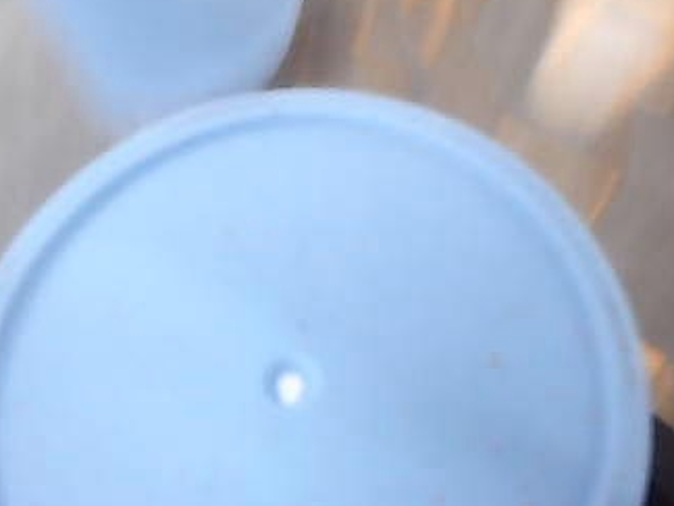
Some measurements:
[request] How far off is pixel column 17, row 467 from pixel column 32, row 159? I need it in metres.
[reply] Straight line: 0.307 metres.
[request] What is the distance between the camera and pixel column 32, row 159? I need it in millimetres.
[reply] I'd estimate 368 millimetres.
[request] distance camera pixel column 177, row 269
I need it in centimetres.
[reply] About 8.6 centimetres from the camera.
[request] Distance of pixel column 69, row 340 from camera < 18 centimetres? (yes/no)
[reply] Yes
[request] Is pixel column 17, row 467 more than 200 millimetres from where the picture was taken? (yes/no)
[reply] No
